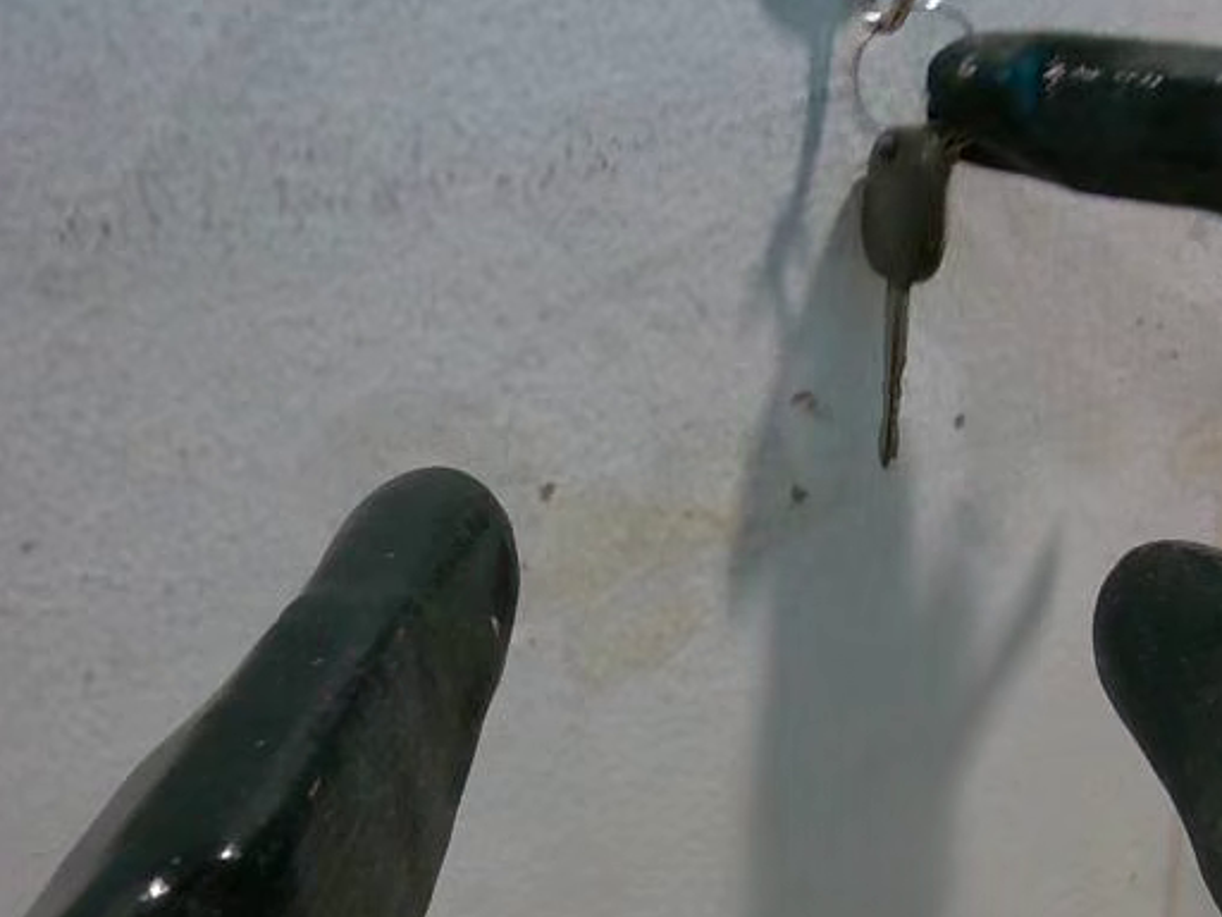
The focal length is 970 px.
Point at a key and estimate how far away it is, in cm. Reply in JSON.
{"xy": [898, 247], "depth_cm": 22.6}
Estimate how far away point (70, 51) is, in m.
0.159
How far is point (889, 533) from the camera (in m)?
0.273
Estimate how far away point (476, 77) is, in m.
0.192
